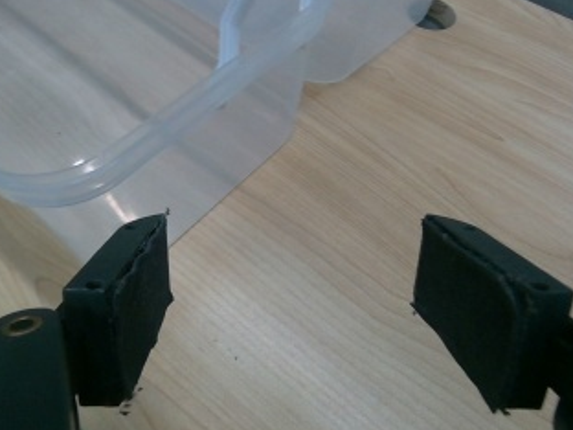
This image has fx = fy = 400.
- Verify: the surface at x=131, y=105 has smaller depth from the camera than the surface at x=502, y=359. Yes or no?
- no
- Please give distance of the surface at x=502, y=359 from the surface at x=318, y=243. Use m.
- ~0.171m
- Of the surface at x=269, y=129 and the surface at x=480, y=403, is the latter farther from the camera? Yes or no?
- no
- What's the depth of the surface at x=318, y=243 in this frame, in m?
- ~0.244m
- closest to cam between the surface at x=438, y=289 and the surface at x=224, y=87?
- the surface at x=438, y=289
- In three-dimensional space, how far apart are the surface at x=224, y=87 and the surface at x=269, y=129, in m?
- ~0.106m
